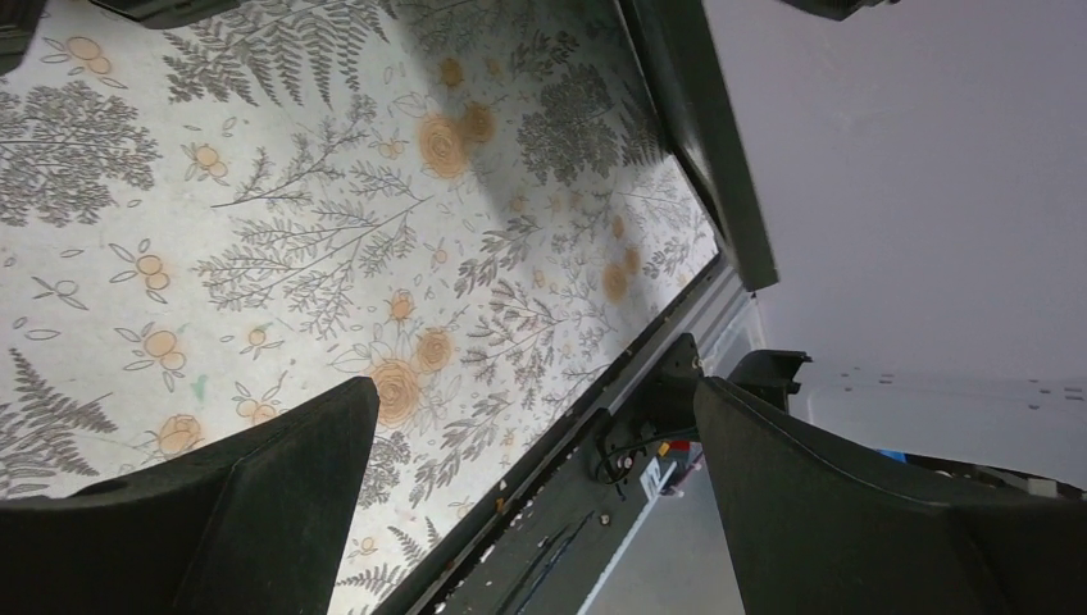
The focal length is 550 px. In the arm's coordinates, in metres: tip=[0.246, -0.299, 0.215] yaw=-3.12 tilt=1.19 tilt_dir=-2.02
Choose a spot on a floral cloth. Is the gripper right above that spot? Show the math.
Floral cloth: pixel (337, 188)
Going straight down, the gripper lands at: (244, 376)
Gap right in the image ≈ 0.044 m
Gap up in the image ≈ 0.109 m
Image right, in the arm's axes = (cos(yaw), sin(yaw)) = (cos(-3.12), sin(-3.12)) = (-1.000, -0.022)
Image up, in the arm's axes = (-sin(yaw), cos(yaw)) = (0.022, -1.000)
Move = gap right × image right + gap up × image up = 0.044 × (-1.000, -0.022) + 0.109 × (0.022, -1.000) = (-0.042, -0.110) m
Goal = tip + move = (0.246, -0.299) + (-0.042, -0.110) = (0.204, -0.409) m
Distance to move = √((-0.042)² + (-0.110)²) = 0.118 m
Lined up (within 0.02 m)? 0.118 ≥ 0.02, so no
